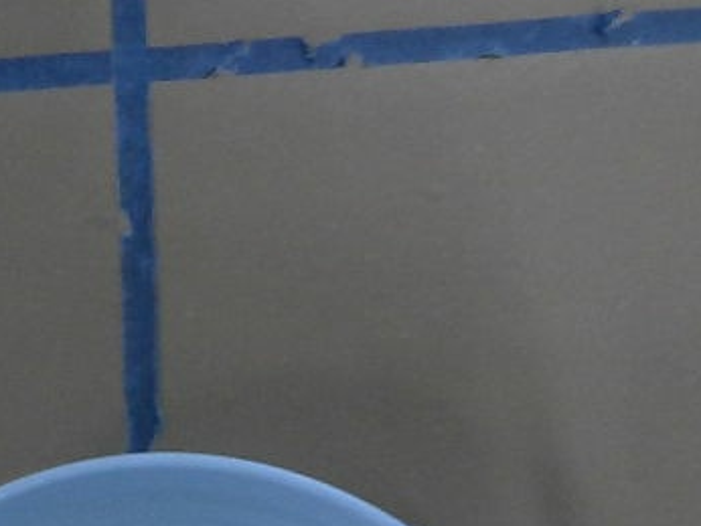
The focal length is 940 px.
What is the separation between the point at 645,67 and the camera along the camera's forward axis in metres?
0.26

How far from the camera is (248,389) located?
0.798 feet

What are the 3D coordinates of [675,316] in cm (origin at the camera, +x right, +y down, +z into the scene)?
(8.4, 1.4, 24.9)

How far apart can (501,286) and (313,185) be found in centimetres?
5.6

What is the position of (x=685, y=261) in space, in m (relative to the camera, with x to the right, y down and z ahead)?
(0.087, 0.000, 0.251)

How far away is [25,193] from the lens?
0.25 m

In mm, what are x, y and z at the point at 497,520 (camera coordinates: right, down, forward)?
(37, 65, 242)

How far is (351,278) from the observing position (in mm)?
247

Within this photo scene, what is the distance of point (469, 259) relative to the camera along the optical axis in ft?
0.81

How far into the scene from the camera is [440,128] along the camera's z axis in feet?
0.83

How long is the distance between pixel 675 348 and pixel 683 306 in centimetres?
1.1

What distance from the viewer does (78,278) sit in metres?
0.24

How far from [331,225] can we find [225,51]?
0.184 feet

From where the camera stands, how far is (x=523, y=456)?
244mm

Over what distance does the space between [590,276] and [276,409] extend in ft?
0.29

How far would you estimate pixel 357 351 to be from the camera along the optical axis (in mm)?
245

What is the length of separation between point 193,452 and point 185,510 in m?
0.01

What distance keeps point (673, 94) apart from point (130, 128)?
0.15m
